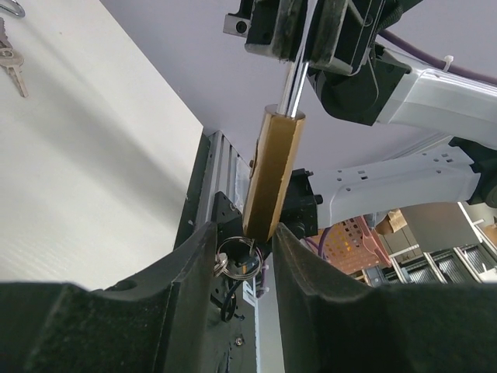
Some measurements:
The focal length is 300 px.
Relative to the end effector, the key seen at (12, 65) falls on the left.
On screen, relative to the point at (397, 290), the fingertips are higher.
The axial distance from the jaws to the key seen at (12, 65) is 6.9 inches.
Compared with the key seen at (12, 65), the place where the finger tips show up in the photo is lower.
